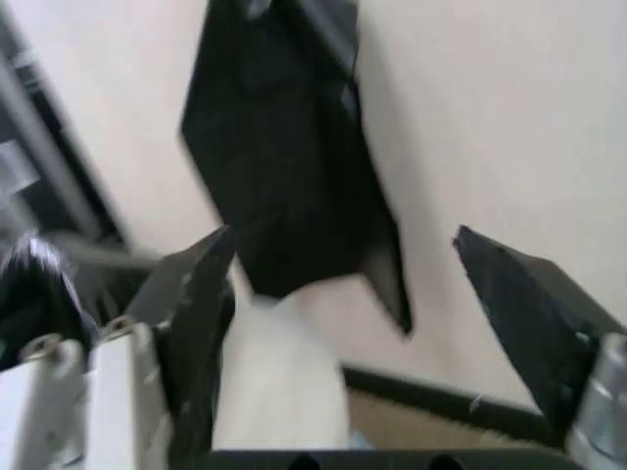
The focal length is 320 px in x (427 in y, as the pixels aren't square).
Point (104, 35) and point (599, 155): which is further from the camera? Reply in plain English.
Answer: I'd go with point (104, 35).
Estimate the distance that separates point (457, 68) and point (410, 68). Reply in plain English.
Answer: I'd say 4.2 cm.
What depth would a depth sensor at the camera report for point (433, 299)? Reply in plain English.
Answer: Maybe 42.7 cm.
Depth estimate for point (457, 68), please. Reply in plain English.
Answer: The depth is 29.3 cm.
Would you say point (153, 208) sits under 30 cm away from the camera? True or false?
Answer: false
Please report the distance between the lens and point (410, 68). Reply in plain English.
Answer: 31.3 cm from the camera.
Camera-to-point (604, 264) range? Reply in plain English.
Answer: 30.1 cm or so.
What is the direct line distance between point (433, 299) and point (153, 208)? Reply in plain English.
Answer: Somewhere around 54.4 cm.
